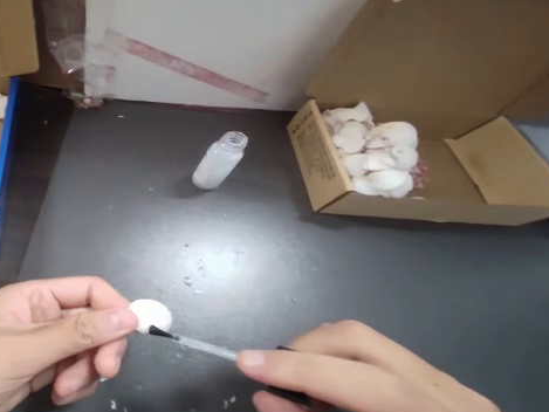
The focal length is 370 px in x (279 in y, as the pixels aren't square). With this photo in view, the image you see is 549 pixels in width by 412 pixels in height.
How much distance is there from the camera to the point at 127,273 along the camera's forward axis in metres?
0.231

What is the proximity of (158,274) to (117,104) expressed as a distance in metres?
0.210

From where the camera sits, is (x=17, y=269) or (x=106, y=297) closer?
(x=106, y=297)

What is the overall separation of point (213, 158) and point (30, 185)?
139 millimetres

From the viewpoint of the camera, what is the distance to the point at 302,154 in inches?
13.58

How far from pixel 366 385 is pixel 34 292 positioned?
13.7 centimetres

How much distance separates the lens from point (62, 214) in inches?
9.12

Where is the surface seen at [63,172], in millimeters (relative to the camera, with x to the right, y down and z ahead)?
(-156, -33, 252)

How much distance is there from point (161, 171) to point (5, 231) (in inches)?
5.35

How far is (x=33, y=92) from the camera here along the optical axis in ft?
0.913

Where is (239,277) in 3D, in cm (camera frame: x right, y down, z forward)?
(-2.4, 6.4, 26.8)

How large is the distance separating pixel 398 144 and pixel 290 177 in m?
0.085

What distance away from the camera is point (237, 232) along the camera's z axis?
28.7 centimetres

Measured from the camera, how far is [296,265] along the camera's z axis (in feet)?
0.956

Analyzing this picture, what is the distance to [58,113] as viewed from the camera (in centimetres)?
27.8

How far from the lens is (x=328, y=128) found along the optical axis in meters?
0.326

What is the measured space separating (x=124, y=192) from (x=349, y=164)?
164mm

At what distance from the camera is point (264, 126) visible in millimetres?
372

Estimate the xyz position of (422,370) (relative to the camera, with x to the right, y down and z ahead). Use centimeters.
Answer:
(4.6, 7.6, 16.7)
